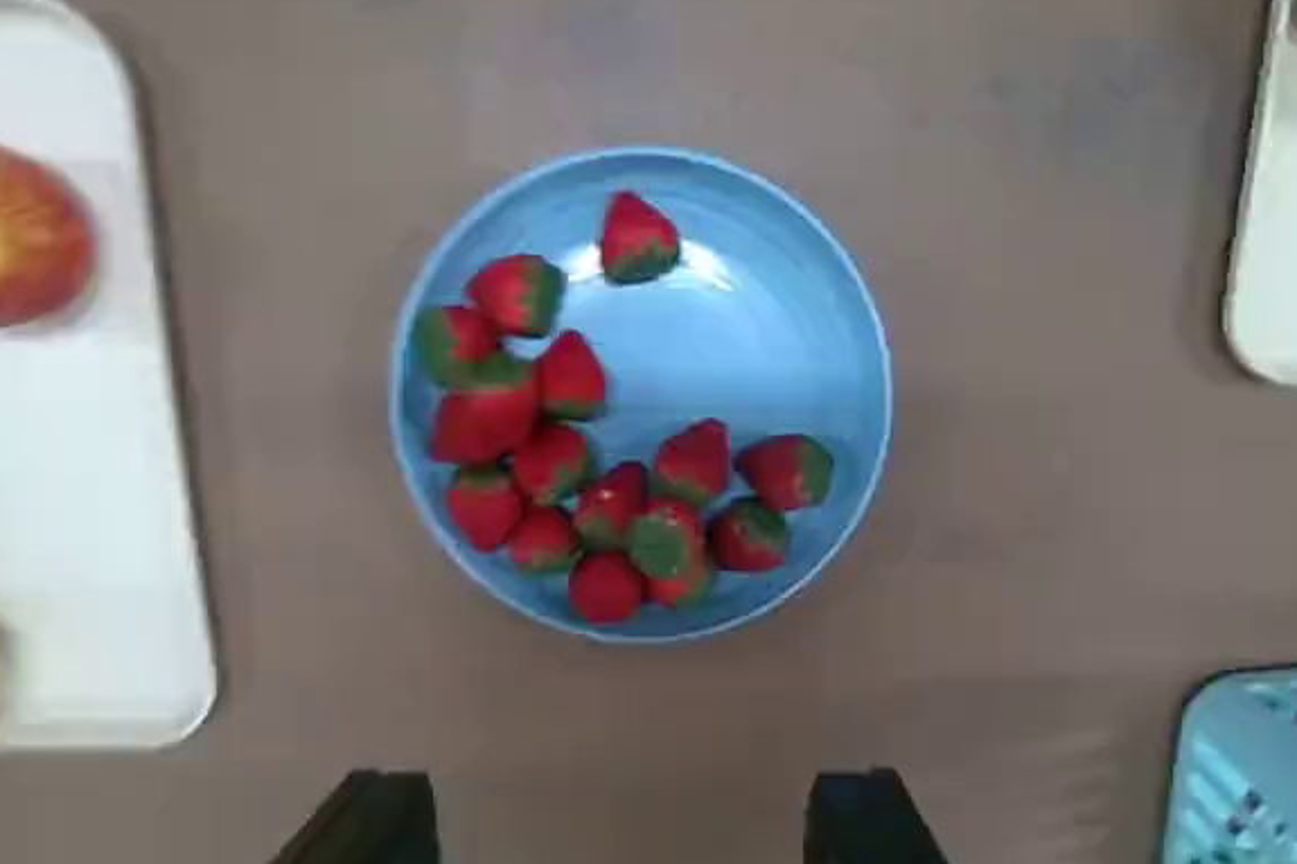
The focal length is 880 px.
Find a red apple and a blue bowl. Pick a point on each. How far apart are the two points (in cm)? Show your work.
Red apple: at (23, 224), depth ≈ 30.6 cm
Blue bowl: at (759, 337), depth ≈ 36.1 cm
Gap across the image ≈ 26.7 cm
Depth gap = 36.1 − 30.6 = 5.5 cm
Straight-line distance = √(gap across the image² + depth gap²) = √(26.7² + 5.5²) = 27.3 cm
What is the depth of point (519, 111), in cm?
33.8
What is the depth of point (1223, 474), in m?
0.390
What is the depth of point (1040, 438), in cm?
38.3
